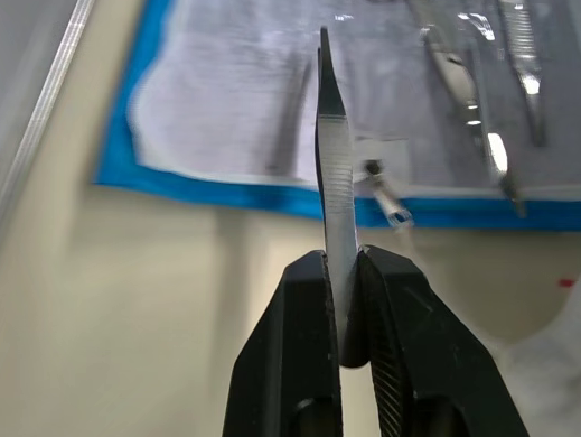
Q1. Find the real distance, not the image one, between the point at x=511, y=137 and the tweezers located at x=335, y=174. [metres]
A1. roughly 0.099 m

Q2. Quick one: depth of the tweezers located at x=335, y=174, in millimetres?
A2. Roughly 105 mm from the viewpoint.

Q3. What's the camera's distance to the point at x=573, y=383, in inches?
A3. Roughly 4.8 in from the viewpoint.

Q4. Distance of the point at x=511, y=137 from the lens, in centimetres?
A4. 16.9 cm, roughly.

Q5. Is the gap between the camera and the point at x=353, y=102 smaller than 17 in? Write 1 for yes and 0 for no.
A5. 1

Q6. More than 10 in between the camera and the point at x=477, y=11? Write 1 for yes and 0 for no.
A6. 0

